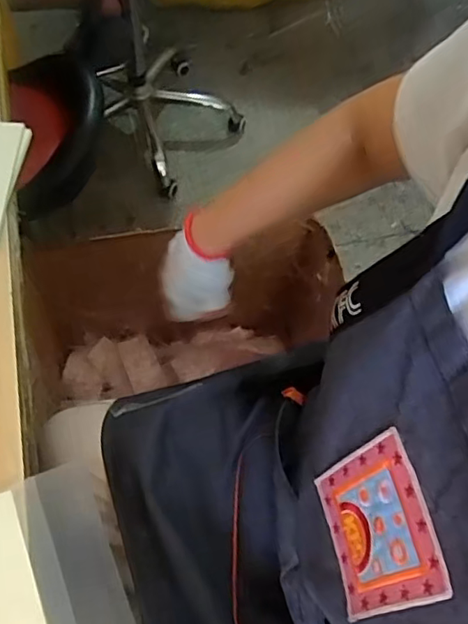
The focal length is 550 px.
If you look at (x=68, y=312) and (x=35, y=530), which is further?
(x=68, y=312)

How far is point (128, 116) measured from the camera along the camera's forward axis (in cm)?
178.0

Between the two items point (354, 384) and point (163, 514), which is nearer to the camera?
point (354, 384)

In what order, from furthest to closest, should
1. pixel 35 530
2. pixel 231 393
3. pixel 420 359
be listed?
pixel 231 393, pixel 35 530, pixel 420 359

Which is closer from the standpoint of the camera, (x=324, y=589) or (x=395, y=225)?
(x=324, y=589)

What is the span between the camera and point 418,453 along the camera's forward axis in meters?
0.27

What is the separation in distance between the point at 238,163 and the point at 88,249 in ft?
2.81

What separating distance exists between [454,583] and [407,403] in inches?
3.26

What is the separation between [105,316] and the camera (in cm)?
120.3

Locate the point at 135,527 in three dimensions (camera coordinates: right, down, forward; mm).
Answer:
(-98, 214, 520)

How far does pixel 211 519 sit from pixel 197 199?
1.29 meters

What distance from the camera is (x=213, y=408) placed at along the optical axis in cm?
54.9

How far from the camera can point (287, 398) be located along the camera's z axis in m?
0.50

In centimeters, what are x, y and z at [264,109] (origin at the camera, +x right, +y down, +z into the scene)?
(8.8, -63.9, 186.2)

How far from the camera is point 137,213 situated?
1.80 meters

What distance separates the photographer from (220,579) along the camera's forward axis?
0.49 metres

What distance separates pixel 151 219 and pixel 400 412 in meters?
1.64

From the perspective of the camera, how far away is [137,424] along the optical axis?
550 mm

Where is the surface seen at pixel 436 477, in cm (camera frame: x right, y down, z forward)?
(9.3, 7.9, 25.8)

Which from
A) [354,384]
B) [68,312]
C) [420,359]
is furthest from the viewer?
[68,312]

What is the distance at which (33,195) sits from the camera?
37.02 inches

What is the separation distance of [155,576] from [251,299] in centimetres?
82.8

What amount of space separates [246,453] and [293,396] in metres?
0.07
